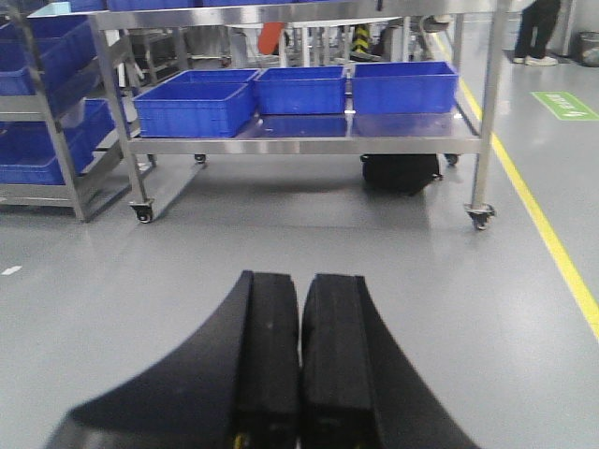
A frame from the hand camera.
Query: Would you say the spot at (299, 102) or the spot at (183, 278) is farther from the camera?
Result: spot at (299, 102)
Query: From the camera, how far is the spot at (358, 115)? (in metres) Round it.
Result: 2.1
Query: Estimate the distance between the camera and the spot at (581, 288). (in metres) Round it.
Result: 1.5
